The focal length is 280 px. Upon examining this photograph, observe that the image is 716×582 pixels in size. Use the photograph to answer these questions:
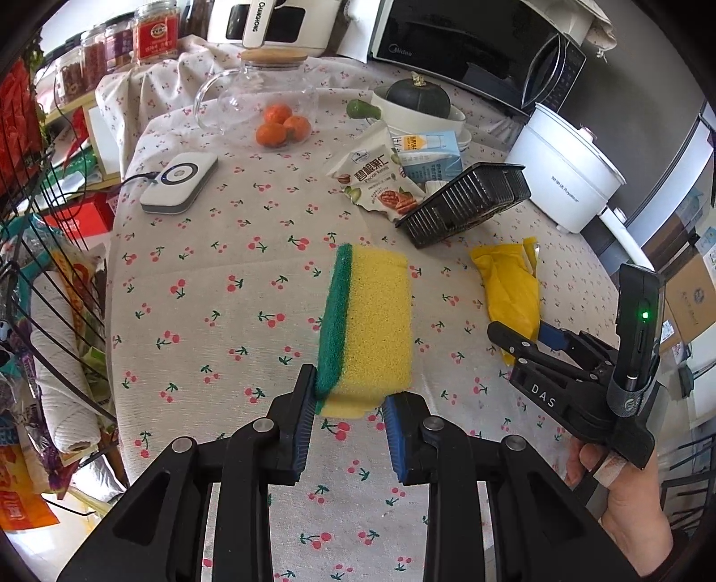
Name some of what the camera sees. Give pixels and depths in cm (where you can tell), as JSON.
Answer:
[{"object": "glass teapot", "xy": [255, 103]}, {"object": "wire rack", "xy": [54, 269]}, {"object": "cherry-print tablecloth", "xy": [224, 291], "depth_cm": 18.6}, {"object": "pecan snack bag", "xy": [381, 184], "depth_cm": 25.1}, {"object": "cable", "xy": [147, 175]}, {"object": "yellow sponge", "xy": [372, 323], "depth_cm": 9.2}]

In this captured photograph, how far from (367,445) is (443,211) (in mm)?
186

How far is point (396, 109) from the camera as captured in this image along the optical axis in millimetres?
303

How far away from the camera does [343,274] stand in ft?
0.330

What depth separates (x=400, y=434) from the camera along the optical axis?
0.237ft

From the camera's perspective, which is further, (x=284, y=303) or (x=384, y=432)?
(x=284, y=303)

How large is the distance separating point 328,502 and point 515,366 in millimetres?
146

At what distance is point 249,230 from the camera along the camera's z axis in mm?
221

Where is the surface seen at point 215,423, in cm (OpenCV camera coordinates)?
(-8.1, 7.3, 14.0)

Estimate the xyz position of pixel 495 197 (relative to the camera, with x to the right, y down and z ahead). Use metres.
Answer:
(0.110, -0.079, 0.176)

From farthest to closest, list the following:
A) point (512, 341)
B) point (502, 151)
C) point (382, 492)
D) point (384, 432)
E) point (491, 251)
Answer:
point (502, 151), point (491, 251), point (512, 341), point (384, 432), point (382, 492)

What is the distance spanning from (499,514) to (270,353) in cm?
15.7

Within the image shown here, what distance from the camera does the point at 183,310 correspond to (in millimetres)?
170

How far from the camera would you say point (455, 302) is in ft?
0.765

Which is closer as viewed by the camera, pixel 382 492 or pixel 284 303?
pixel 382 492

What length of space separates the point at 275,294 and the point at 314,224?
8.2 cm

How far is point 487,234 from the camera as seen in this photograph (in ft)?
0.978

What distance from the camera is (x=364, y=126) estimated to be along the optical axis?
1.222 feet
